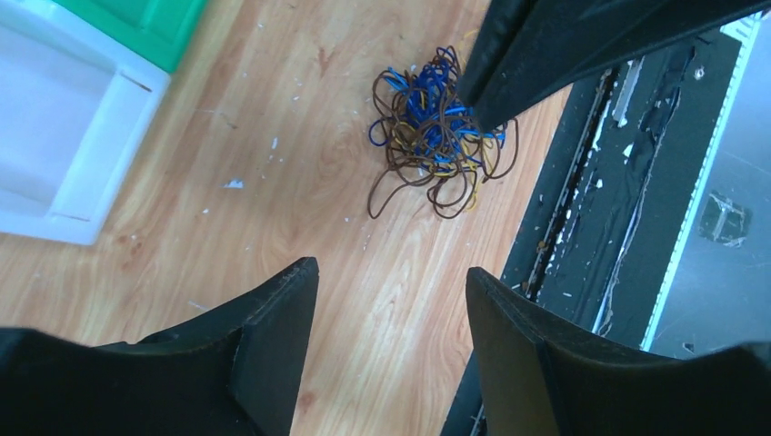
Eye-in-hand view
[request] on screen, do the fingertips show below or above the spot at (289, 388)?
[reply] Above.
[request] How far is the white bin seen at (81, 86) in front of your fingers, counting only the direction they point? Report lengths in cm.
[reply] 15.5
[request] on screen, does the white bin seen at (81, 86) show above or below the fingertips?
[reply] Above.
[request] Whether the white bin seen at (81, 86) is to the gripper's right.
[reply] Nope.
